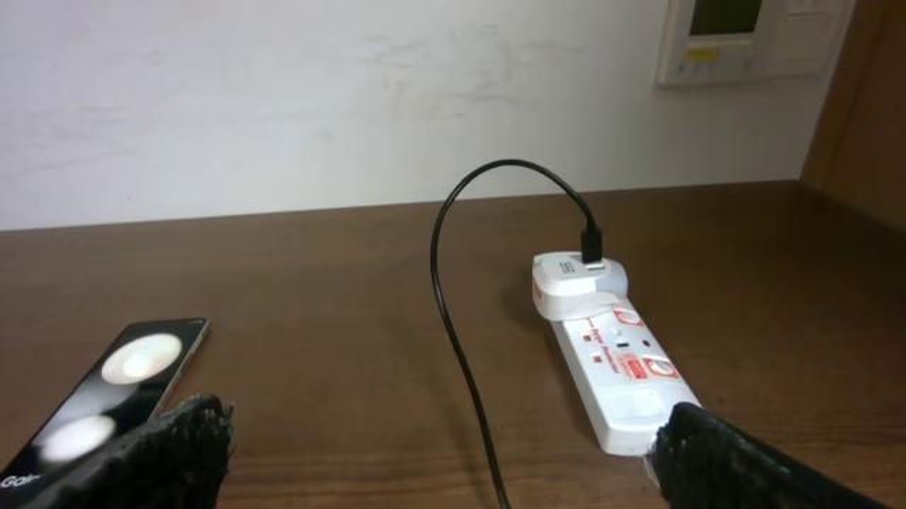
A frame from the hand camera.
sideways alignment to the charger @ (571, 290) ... 0.090 m right
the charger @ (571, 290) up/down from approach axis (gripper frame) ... 0.097 m down
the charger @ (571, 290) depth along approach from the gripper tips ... 0.231 m
